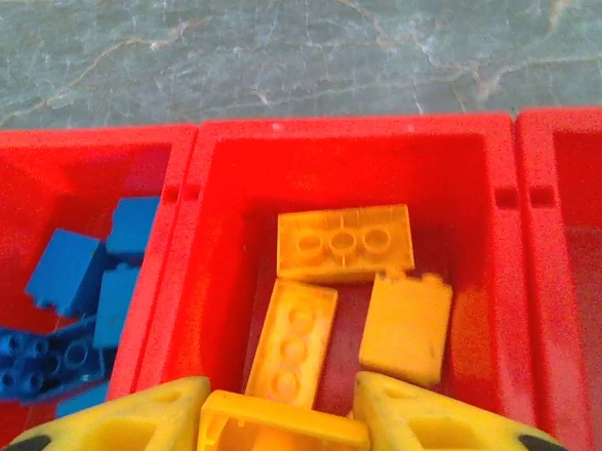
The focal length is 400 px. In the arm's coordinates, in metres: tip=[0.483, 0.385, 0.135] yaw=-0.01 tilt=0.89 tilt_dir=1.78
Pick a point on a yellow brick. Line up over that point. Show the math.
Yellow brick: at (282, 446)
Spot straight below the gripper: (282, 393)
Gap right in the picture ≈ 0.004 m
Gap up in the picture ≈ -0.010 m
Picture right, in the arm's axes = (cos(yaw), sin(yaw)) = (cos(-0.01), sin(-0.01)) = (1.000, -0.010)
Picture up, in the arm's axes = (-sin(yaw), cos(yaw)) = (0.010, 1.000)
Move = gap right × picture right + gap up × picture up = 0.004 × (1.000, -0.010) + (-0.010) × (0.010, 1.000) = (0.004, -0.010) m
Target = tip + move = (0.483, 0.385) + (0.004, -0.010) = (0.487, 0.375) m
Distance to move = √(0.004² + (-0.010)²) = 0.011 m
Already lined up (within 0.02 m)? 0.011 < 0.02, so yes
